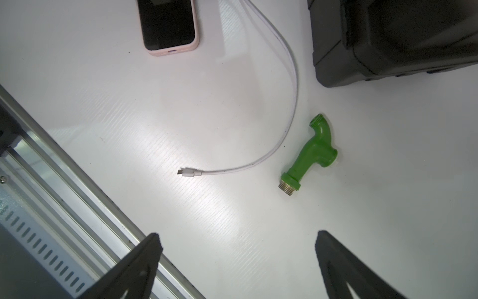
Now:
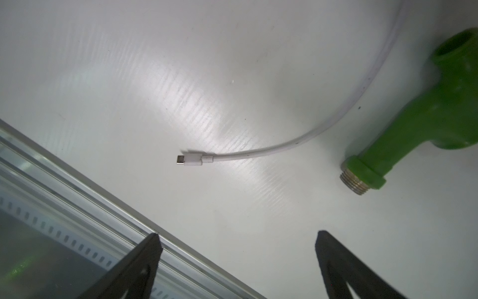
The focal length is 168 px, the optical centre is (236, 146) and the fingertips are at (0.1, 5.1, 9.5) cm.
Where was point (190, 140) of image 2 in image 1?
[187, 161]
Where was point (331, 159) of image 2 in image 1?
[273, 176]
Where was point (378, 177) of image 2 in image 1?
[296, 182]
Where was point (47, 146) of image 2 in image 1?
[81, 160]
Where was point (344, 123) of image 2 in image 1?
[277, 154]
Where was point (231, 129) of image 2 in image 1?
[214, 155]
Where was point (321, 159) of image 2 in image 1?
[268, 176]
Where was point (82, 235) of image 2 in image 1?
[71, 254]
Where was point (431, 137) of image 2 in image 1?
[316, 160]
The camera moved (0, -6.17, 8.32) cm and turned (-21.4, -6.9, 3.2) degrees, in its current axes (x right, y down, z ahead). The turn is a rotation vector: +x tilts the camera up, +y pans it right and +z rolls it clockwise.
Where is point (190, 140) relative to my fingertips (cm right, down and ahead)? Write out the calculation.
In image 1: (187, 161)
Lens distortion: small, but non-square pixels can throw off triangulation
Depth by eye ≈ 15.1 cm
Right of the camera = (x − centre x) × depth / focal length = (190 − 236) × 15.1 / 168 = -4.1 cm
Down from the camera = (y − centre y) × depth / focal length = (140 − 146) × 15.1 / 168 = -0.5 cm
Offset = (right, down, depth) − fingertips = (-4.1, -0.5, 15.1) − (0.1, 5.1, 9.5) = (-4.2, -5.6, 5.6) cm
If I closed now, would that point be between the fingertips? no
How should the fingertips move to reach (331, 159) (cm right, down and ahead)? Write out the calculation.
In image 1: (273, 176)
Lens distortion: small
With the camera's turn undone = (273, 176) rotated by (21.4, 6.9, -3.2) degrees = (295, 110)
Parallax in y = 110 − 159 = -49 px
Pixels from centre = 110 − 146 = -36 px
Depth = (focal length × move down − pixels from centre × move ahead) / parallax = (168 × (-6.17) − (-36) × 8.32) / (-49) = (-1036.56 − (-299.52)) / (-49) = -737.04 / (-49) = 15.0 cm
Right of the camera ≈ 8.5 cm
Down from the camera ≈ 1.0 cm
Offset = (right, down, depth) − fingertips = (8.5, 1.0, 15.0) − (0.1, 5.1, 9.5) = (8.4, -4.1, 5.5) cm
If I closed now, would that point be between the fingertips? no
